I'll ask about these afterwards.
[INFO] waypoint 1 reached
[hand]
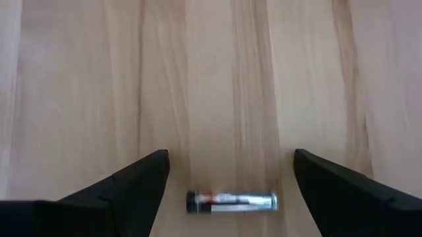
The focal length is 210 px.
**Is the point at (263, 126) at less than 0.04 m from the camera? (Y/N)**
N

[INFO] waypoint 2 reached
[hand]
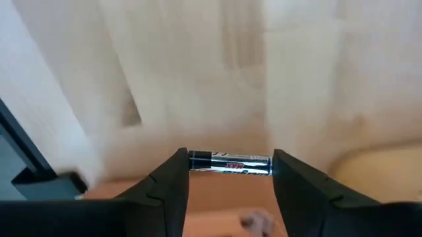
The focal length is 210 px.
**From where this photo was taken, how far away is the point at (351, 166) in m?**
0.172 m

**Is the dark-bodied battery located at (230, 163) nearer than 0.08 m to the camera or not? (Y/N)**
N

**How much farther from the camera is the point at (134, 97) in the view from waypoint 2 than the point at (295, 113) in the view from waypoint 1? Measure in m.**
0.059 m

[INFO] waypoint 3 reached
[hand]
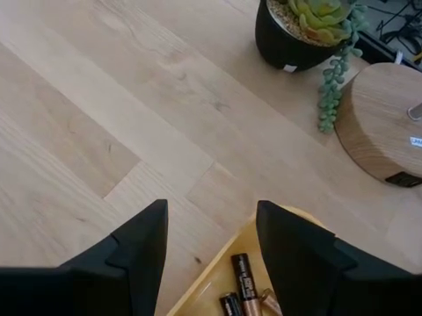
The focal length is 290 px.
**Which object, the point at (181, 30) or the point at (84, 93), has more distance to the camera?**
the point at (181, 30)

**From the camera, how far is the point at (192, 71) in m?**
0.306 m

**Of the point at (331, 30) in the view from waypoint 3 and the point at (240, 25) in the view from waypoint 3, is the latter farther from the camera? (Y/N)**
Y

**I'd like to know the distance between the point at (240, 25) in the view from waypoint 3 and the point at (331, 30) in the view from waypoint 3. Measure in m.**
0.120 m

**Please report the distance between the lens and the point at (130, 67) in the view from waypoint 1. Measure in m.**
0.091 m

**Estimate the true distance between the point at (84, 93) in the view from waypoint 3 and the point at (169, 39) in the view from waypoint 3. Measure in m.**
0.116 m

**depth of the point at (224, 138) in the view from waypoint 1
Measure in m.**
0.090 m

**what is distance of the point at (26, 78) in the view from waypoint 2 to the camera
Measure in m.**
0.139 m

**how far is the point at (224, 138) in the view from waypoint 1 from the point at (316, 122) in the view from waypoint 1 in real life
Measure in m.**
0.040 m

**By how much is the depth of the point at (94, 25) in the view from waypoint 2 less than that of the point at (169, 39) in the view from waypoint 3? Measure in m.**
0.191 m

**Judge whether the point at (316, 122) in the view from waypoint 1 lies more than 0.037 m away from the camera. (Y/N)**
Y

